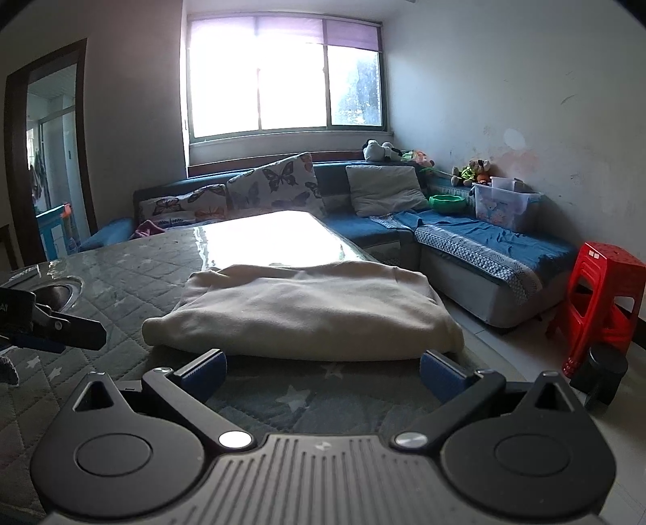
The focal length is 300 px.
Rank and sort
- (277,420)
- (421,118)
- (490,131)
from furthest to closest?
(421,118) → (490,131) → (277,420)

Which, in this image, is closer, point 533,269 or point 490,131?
point 533,269

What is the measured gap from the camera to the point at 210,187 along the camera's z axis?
1.74 metres

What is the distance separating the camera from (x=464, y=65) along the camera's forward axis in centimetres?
162.0

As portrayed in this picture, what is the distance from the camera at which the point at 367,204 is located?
2.00 meters

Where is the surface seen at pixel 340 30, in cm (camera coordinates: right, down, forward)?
(16.0, -245.5, 218.1)

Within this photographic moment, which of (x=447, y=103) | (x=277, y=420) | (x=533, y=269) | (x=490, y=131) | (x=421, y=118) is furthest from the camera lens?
(x=421, y=118)

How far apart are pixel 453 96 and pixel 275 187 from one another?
1564 millimetres

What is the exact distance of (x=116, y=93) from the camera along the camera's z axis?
1352mm

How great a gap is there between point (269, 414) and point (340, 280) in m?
0.17

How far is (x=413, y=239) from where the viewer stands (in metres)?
1.64

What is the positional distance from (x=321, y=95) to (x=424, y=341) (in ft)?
9.52

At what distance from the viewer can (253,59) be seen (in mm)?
2118

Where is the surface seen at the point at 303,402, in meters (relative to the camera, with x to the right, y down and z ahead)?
(-0.014, 0.081, 0.188)

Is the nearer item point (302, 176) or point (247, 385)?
point (247, 385)

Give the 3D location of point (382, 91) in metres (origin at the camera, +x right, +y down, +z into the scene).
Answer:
(0.594, -1.941, 2.595)

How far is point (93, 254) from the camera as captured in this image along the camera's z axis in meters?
0.55

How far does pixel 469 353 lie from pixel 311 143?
8.828 ft

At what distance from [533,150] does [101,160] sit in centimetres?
281.0

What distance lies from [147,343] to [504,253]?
1399 millimetres

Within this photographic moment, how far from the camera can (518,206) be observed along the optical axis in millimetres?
1404

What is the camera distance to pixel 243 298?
27.7 centimetres

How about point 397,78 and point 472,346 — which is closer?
point 472,346
